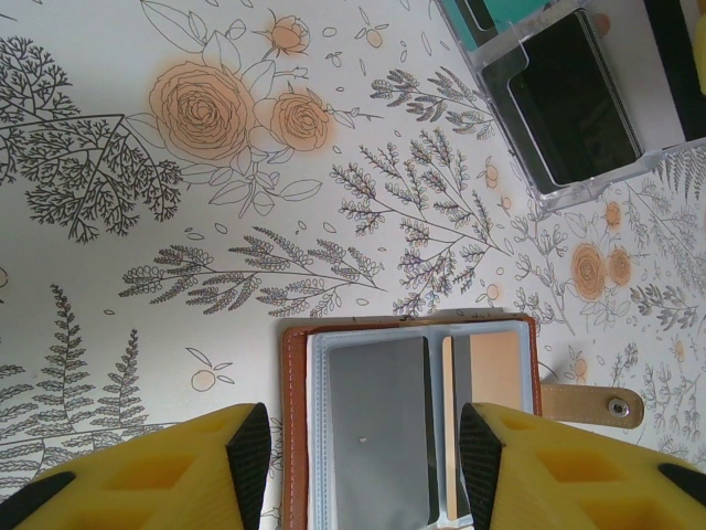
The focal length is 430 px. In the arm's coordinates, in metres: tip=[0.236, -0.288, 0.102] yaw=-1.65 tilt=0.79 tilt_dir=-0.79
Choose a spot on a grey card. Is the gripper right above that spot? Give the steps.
Grey card: at (380, 425)
Where the gripper would land: (241, 378)
Error right in the picture ≈ 0.057 m
Error up in the picture ≈ -0.024 m
Picture right, in the arm's axes = (cos(yaw), sin(yaw)) = (cos(-1.65), sin(-1.65)) = (-0.079, -0.997)
Picture up, in the arm's axes = (-sin(yaw), cos(yaw)) = (0.997, -0.079)
Move = error right * picture right + error up * picture up = 0.057 * (-0.079, -0.997) + (-0.024) * (0.997, -0.079) = (-0.028, -0.055) m
Goal = tip + move = (0.236, -0.288) + (-0.028, -0.055) = (0.208, -0.343) m
Length of the move = sqrt((-0.028)^2 + (-0.055)^2) = 0.062 m
Lined up (within 0.02 m)? 0.062 >= 0.02, so no
